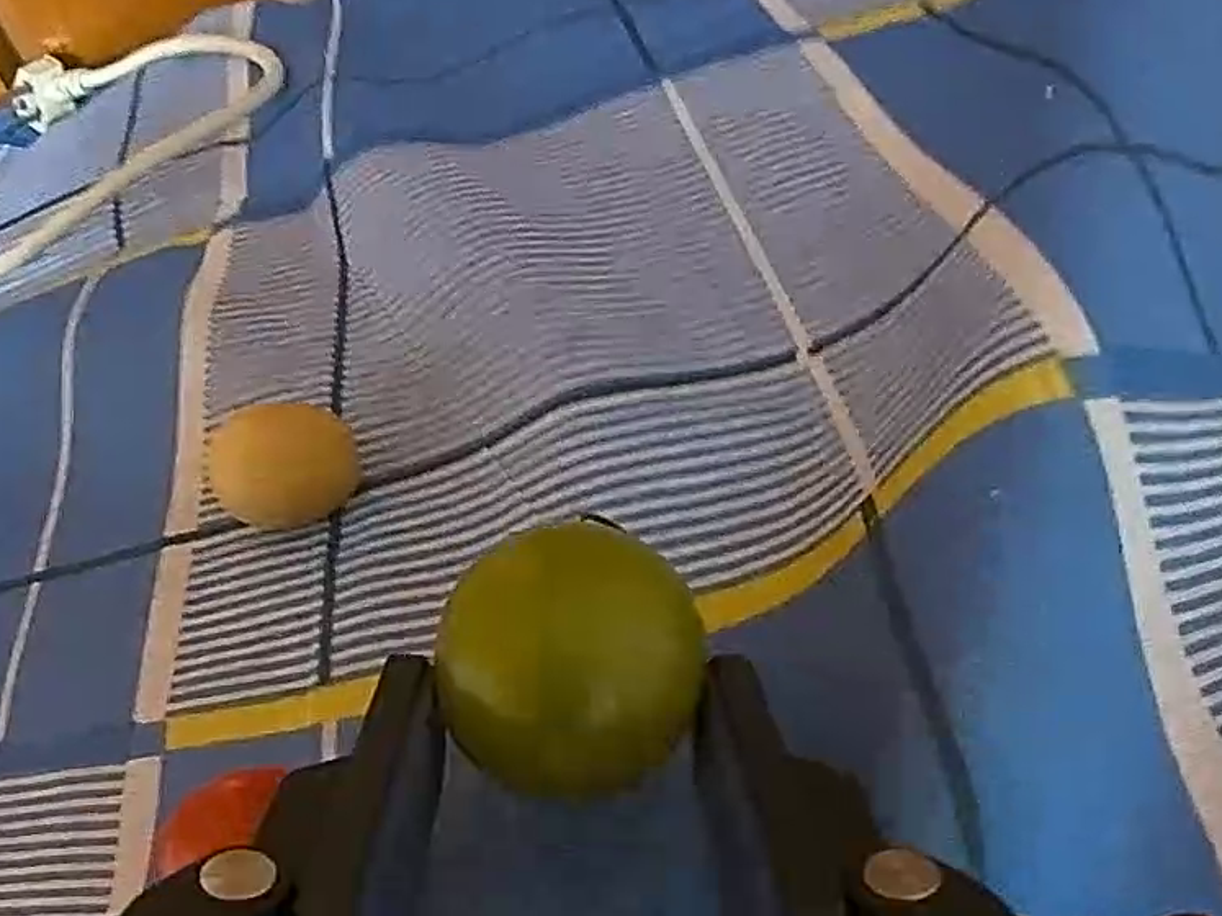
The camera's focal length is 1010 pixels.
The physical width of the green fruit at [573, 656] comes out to 3cm.
